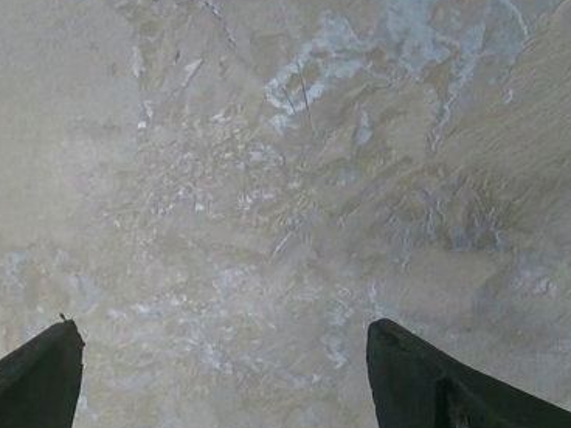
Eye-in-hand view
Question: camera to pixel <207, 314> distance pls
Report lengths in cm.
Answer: The depth of pixel <207, 314> is 20.4 centimetres.

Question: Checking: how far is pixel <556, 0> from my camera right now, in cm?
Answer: From the viewpoint of this photo, pixel <556, 0> is 15.2 centimetres away.

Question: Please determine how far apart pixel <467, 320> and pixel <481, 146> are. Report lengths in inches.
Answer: Straight-line distance, pixel <467, 320> to pixel <481, 146>: 1.9 inches.

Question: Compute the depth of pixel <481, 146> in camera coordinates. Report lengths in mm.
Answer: Measured from the camera, pixel <481, 146> is 165 millimetres away.

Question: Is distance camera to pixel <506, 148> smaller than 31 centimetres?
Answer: yes

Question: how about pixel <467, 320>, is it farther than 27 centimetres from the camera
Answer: no

